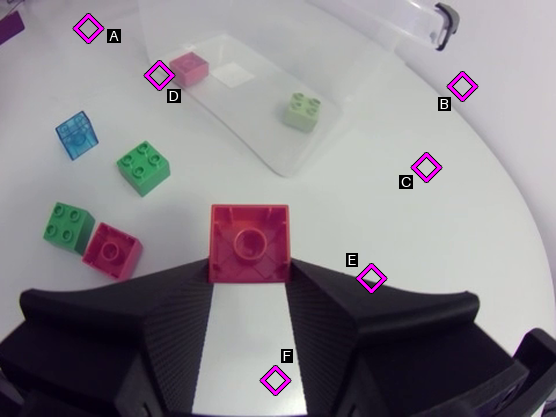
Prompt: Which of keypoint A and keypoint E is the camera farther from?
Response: keypoint A

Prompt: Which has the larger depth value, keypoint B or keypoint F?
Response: keypoint B

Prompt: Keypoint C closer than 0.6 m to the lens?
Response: Yes.

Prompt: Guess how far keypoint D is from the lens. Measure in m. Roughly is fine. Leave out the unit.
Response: 0.25

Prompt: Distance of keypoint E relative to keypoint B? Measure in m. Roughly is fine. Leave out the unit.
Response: 0.46

